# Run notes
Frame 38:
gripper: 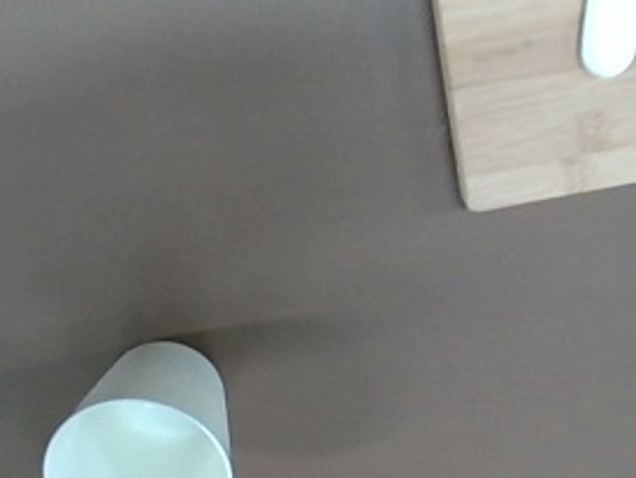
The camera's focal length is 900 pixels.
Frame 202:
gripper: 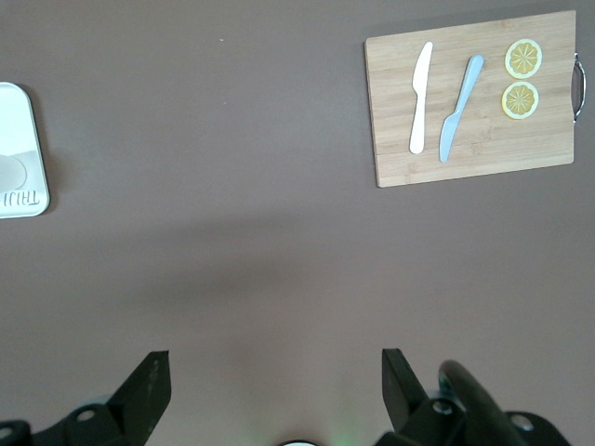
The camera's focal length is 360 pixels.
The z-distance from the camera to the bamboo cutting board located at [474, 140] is 593 millimetres.
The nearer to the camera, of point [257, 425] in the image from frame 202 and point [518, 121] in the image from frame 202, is point [518, 121] in the image from frame 202.
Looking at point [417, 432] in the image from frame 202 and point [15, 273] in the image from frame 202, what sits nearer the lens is point [417, 432] in the image from frame 202.
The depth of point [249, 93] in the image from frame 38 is 395 millimetres.
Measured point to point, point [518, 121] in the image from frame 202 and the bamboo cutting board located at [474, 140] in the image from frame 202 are 78 millimetres apart.
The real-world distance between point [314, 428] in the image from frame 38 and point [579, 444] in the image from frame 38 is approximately 135 millimetres.
